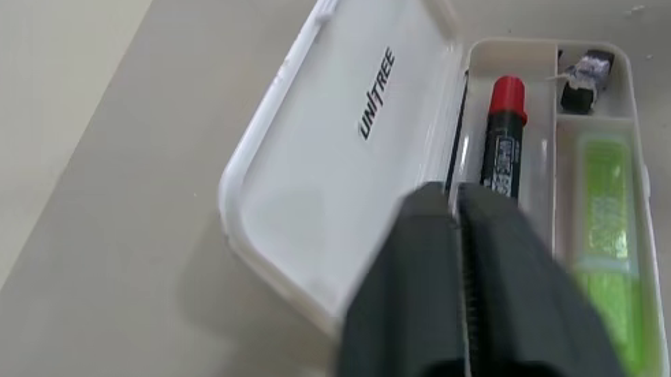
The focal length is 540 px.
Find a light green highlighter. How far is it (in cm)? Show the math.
Location: (606, 253)
Endpoints: (574, 258), (636, 254)
Size in pixels = sqrt((636 - 574)**2 + (258 - 254)**2) = 62 px
True size ~ 2.5 cm
Distance = focal length * true size / size in pixels = 540 * 2.5 / 62 = 21.8 cm
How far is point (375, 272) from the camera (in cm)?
7.2
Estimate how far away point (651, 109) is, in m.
0.28
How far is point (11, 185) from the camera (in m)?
0.30
